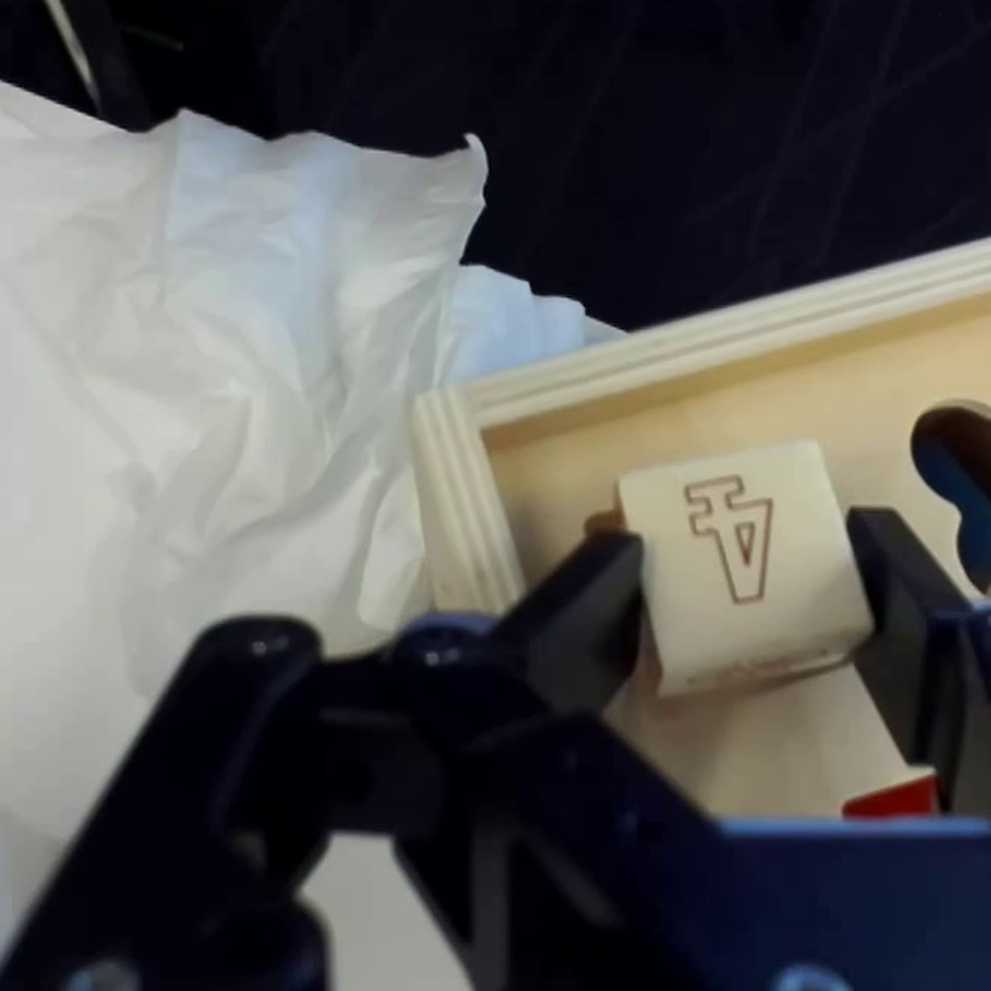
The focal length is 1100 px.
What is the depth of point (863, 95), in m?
1.415
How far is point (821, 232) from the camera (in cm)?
134.9
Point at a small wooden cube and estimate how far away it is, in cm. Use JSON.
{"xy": [754, 590], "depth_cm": 16.0}
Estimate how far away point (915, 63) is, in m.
1.436
